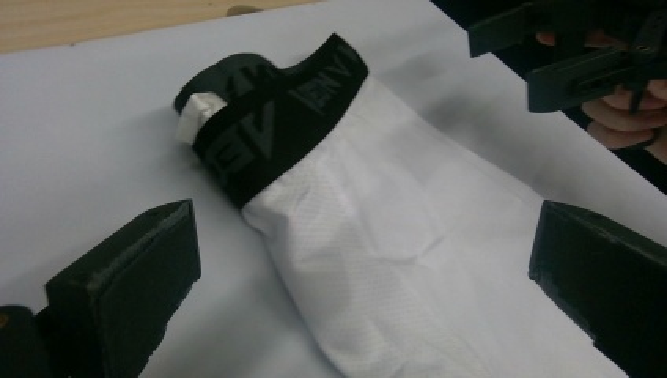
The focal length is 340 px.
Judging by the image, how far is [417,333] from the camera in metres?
0.164

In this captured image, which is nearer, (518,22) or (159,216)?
(159,216)

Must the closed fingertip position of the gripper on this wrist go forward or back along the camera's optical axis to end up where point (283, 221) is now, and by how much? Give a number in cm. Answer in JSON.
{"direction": "forward", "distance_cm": 2.7}

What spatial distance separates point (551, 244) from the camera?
0.082m

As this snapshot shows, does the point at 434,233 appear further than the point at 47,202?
Yes

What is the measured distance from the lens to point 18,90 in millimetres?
157

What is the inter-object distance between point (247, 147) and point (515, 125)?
0.286m

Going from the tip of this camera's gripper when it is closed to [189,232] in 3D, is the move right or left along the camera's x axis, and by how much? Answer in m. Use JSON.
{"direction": "left", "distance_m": 0.044}

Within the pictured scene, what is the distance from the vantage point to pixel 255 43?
24.6 centimetres

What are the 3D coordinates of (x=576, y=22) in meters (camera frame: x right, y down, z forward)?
(0.154, -0.106, 0.215)

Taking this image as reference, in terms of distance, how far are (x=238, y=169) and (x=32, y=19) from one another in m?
0.188

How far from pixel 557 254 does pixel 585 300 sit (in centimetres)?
1.1

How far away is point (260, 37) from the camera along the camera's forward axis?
0.252 metres

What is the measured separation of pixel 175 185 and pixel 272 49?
137 mm

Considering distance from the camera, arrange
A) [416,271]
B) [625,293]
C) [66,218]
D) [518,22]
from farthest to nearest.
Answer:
1. [518,22]
2. [416,271]
3. [66,218]
4. [625,293]

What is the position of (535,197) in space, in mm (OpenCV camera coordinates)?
(160, 7, 269)

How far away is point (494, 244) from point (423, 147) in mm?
81

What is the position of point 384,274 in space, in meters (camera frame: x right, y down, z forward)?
(0.026, 0.044, 0.175)

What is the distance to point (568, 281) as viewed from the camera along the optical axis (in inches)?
3.08

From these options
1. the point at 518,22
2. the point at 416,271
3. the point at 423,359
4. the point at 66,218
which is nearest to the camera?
the point at 66,218

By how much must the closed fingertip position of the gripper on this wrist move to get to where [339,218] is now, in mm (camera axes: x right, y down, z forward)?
(-7, 7, 52)

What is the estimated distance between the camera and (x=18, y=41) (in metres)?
0.197

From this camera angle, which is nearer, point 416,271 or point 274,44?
point 416,271

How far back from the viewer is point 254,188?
14.0 centimetres

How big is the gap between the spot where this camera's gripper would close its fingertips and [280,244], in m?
0.053

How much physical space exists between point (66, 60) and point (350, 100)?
15.6 cm

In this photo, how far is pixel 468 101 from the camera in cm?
31.8
